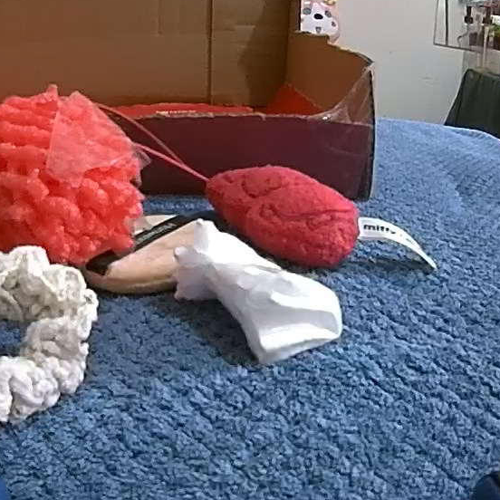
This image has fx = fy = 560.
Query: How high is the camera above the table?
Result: 0.084 m.
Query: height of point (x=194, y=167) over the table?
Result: 0.018 m.
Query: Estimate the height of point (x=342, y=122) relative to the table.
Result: 0.042 m.
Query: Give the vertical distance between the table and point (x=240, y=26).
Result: 0.087 m.
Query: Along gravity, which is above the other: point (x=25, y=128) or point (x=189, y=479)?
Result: Point (x=25, y=128).
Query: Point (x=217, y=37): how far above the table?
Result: 0.076 m.
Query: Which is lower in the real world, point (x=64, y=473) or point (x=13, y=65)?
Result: Point (x=64, y=473).
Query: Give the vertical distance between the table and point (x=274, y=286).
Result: 0.018 m.
